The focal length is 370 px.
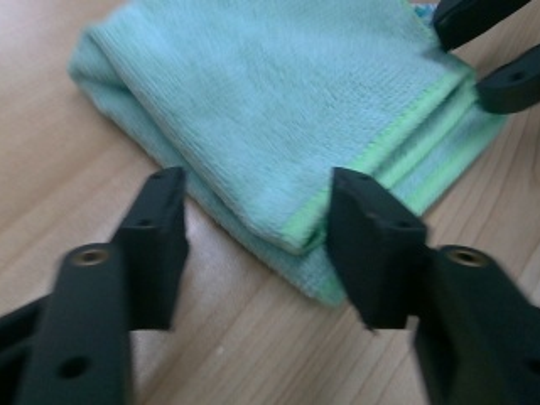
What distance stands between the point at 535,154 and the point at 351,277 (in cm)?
12.6

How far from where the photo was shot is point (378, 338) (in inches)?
4.69

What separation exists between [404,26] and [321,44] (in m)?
0.040

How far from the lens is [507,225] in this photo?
0.480ft

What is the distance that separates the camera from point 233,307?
0.115m

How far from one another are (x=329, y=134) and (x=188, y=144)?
1.88 inches

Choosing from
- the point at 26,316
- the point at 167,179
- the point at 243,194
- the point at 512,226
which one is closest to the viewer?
the point at 26,316

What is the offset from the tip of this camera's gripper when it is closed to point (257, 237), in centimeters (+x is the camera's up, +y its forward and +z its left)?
(-0.9, 0.6, 0.3)

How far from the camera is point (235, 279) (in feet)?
0.391

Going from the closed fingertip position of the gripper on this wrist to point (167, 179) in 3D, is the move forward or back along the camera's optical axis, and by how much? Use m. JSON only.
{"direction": "back", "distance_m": 0.017}

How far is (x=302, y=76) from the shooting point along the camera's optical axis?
0.136m

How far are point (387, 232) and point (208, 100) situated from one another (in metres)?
0.083

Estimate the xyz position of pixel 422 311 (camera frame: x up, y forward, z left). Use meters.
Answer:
(-0.022, 0.075, -0.030)

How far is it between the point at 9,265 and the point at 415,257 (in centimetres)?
11.6

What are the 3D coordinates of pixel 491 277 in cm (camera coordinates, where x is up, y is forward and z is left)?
(-1.3, 6.8, -3.9)

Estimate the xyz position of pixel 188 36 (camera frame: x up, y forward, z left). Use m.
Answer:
(0.064, 0.138, 0.032)

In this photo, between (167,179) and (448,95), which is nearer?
(167,179)

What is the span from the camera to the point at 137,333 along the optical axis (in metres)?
0.107

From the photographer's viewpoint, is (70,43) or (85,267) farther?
(70,43)

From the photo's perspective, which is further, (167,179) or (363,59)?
(363,59)

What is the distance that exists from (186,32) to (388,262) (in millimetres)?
115

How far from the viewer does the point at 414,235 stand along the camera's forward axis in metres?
0.074

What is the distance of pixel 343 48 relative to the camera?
154mm

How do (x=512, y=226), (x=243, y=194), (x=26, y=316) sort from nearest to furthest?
(x=26, y=316) → (x=243, y=194) → (x=512, y=226)

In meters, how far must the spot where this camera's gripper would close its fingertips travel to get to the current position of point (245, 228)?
0.013

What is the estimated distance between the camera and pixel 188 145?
0.122m

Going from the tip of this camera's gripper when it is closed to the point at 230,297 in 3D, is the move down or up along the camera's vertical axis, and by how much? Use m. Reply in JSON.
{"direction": "down", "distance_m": 0.028}
